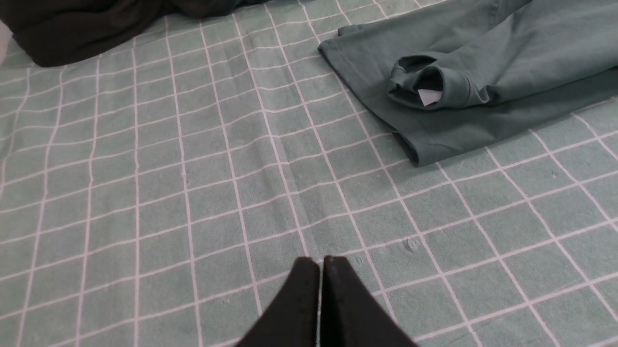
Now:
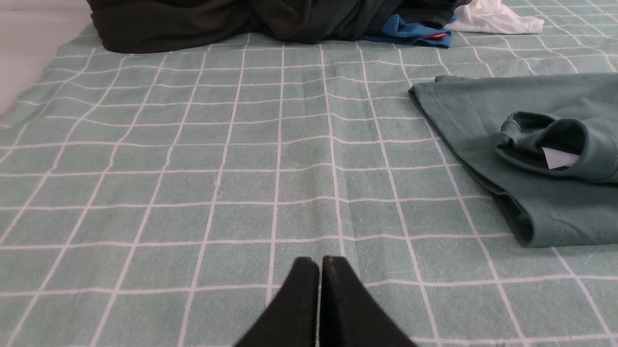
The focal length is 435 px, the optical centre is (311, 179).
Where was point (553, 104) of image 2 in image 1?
[434, 34]
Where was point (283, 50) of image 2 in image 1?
[201, 29]
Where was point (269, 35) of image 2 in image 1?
[184, 14]
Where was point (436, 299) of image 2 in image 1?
[360, 221]
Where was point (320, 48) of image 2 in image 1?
[234, 19]
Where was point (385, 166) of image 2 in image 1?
[311, 125]
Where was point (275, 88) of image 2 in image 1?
[205, 71]
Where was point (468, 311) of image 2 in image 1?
[382, 224]
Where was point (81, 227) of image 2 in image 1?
[91, 236]
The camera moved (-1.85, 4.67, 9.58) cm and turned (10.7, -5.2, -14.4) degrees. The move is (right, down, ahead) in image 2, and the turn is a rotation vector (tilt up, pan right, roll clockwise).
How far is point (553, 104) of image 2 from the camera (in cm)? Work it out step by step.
In image 1: (434, 34)
Lens distortion: small
Corrected for the turn = (434, 34) rotated by (-10.7, 5.2, 14.4) degrees = (495, 155)
Shift in x = 495 − 553 = -58 px
Pixels from centre = 495 − 311 = 184 px
Depth = (focal length × move right − pixels from centre × move ahead) ÷ shift = (435 × (-1.85) − 184 × 9.58) ÷ (-58) = (-804.75 − 1762.72) ÷ (-58) = -2567.47 ÷ (-58) = 44.3 cm
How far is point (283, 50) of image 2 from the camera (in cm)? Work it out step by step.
In image 1: (201, 29)
Lens distortion: small
Corrected for the turn = (201, 29) rotated by (-10.7, 5.2, 14.4) degrees = (274, 100)
Shift in y = 100 − 50 = 50 px
Pixels from centre = 100 − 179 = -79 px
Depth = (focal length × move down − pixels from centre × move ahead) ÷ shift = (435 × 4.67 − (-79) × 9.58) ÷ 50 = (2031.45 − (-756.82)) ÷ 50 = 2788.27 ÷ 50 = 55.8 cm
